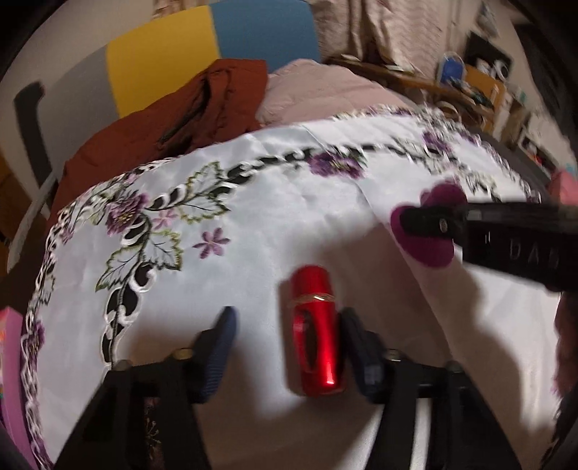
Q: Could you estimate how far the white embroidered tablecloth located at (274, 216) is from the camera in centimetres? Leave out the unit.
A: 17.6
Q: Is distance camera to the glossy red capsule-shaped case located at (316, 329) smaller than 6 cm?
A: no
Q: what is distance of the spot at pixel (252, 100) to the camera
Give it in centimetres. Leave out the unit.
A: 40.2
